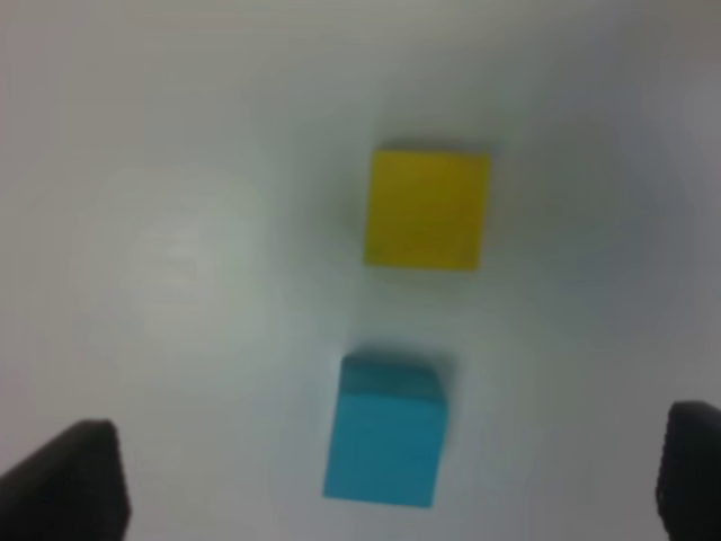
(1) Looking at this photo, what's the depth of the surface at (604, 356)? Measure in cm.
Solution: 27.7 centimeters
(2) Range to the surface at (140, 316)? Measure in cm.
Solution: 26.9 centimeters
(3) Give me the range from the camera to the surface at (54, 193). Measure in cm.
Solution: 26.3 centimeters
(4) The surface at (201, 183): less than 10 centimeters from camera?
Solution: Nope
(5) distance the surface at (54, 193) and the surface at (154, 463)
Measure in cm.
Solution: 11.3 centimeters
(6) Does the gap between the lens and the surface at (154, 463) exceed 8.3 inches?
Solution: Yep
